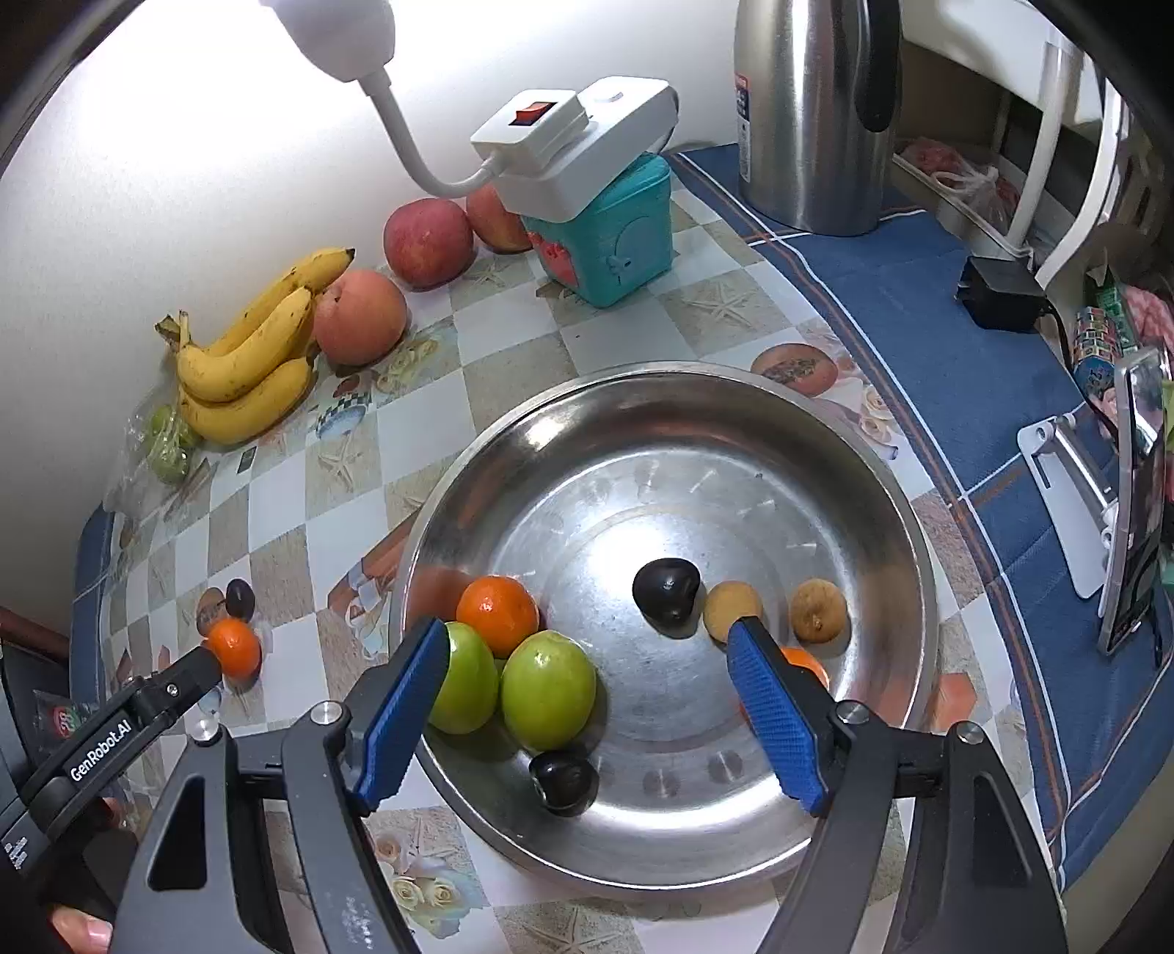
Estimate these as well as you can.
Please work out how wide the dark round fruit at <666, 584> is.
Options: 1.1 inches | 1.7 inches
Answer: 1.1 inches
Which of these two is further from the camera: the dark round fruit at <666, 584>, the wide stainless-steel bowl?
Options: the wide stainless-steel bowl | the dark round fruit
Answer: the wide stainless-steel bowl
Depth of the green fruit at <548, 680> from the viewer?
Options: 6.3 inches | 9.8 inches
Answer: 6.3 inches
